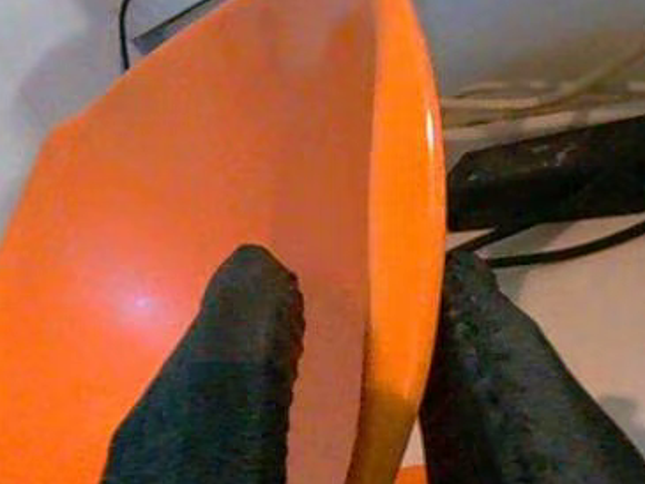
[INFO] the spot at pixel (x=615, y=447) to the spot at pixel (x=276, y=279) dist (m): 0.039
[INFO] the spot at pixel (x=244, y=260) range from camera (m): 0.088
[INFO] dist the spot at pixel (x=241, y=440) to the spot at pixel (x=363, y=453) (m): 0.018
